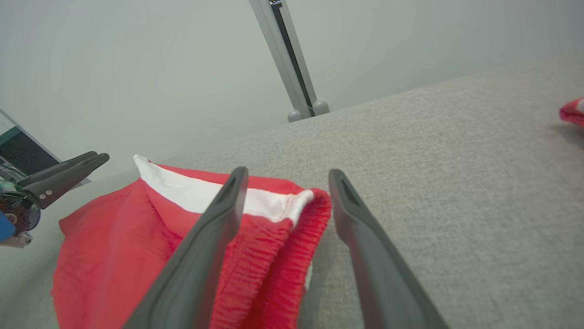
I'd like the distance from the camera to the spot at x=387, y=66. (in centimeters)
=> around 50.9 cm
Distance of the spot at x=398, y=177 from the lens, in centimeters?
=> around 16.1 cm
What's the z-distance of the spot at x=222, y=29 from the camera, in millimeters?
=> around 495 mm
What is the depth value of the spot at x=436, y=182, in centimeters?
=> around 14.7 cm
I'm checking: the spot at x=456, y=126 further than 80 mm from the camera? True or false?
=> true
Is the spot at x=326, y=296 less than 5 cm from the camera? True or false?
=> false
